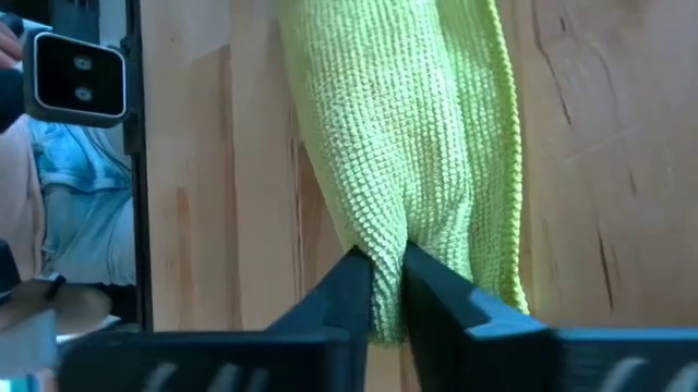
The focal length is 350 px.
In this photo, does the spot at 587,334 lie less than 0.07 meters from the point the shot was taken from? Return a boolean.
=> True
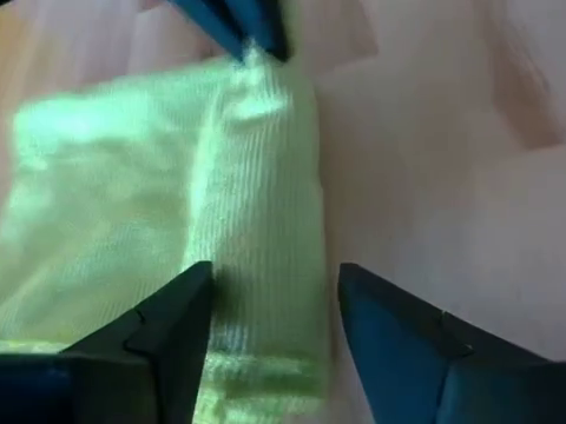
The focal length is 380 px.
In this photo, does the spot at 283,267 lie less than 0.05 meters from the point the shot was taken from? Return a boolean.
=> False
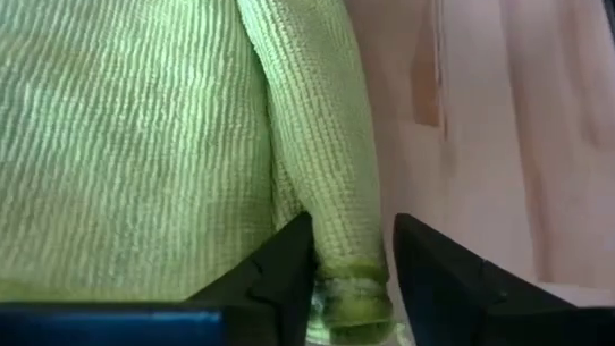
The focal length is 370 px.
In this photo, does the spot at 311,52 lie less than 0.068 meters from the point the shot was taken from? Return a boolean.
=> False
